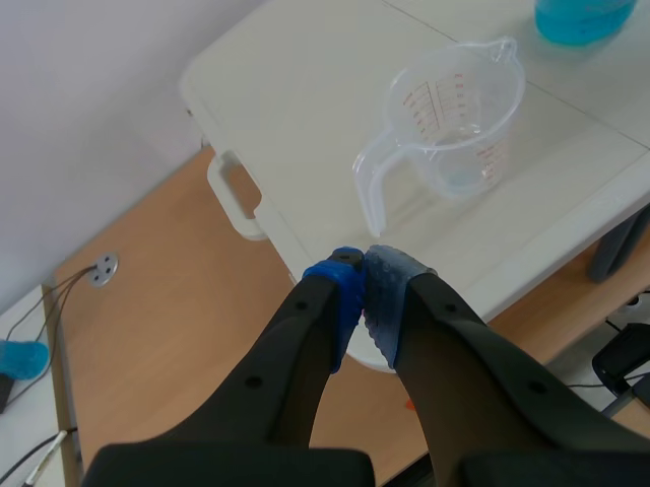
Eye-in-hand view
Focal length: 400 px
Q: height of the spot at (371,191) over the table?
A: about 0.05m
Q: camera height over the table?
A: about 0.29m
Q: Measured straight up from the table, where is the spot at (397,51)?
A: about 0.00m
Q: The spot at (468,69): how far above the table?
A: about 0.07m
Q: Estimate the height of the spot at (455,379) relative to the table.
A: about 0.21m
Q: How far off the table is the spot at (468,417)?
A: about 0.21m
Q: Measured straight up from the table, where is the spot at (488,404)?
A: about 0.21m
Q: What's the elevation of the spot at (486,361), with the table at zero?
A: about 0.21m
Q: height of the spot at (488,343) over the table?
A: about 0.21m
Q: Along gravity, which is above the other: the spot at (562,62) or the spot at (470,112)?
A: the spot at (470,112)
